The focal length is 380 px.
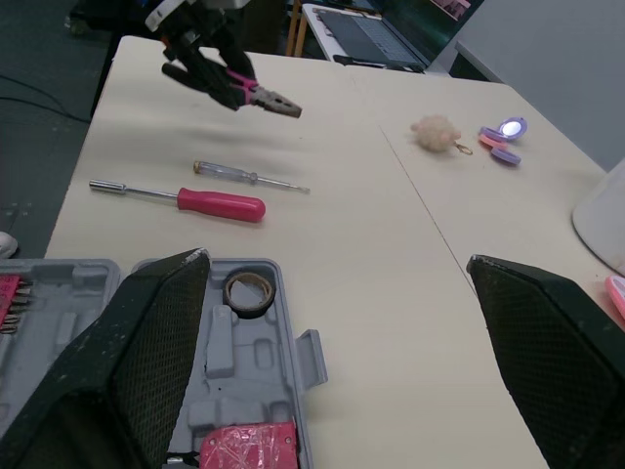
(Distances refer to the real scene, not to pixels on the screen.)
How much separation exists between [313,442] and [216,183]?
0.899 ft

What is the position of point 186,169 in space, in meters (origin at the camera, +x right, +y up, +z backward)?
(-0.142, 0.075, -0.421)

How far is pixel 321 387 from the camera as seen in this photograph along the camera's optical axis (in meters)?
0.281

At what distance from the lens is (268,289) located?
31.7 cm

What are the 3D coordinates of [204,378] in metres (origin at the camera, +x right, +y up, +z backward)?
(-0.075, -0.098, -0.262)

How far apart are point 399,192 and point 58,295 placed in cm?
37.6

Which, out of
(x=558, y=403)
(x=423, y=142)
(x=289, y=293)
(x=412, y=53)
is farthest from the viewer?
(x=412, y=53)

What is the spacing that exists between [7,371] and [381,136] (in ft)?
1.656

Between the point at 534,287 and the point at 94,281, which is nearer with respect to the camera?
the point at 534,287

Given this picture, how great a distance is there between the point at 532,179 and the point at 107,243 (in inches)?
22.80

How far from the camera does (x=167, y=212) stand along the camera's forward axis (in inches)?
14.69

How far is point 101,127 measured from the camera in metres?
0.444

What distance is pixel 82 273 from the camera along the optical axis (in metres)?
0.286

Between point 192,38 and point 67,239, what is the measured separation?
210mm

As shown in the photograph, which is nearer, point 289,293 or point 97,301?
point 97,301

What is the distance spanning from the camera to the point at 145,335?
0.063 m

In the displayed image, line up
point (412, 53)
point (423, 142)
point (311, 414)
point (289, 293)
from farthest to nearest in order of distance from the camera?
point (412, 53) > point (423, 142) > point (289, 293) > point (311, 414)

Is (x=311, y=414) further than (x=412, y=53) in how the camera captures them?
No

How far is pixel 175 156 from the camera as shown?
0.434m

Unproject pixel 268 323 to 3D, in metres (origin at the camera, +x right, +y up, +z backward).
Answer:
(-0.036, -0.069, -0.301)

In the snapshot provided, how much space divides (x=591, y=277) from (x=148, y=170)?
52.0 centimetres

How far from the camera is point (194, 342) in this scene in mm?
89

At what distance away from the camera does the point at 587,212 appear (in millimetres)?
483
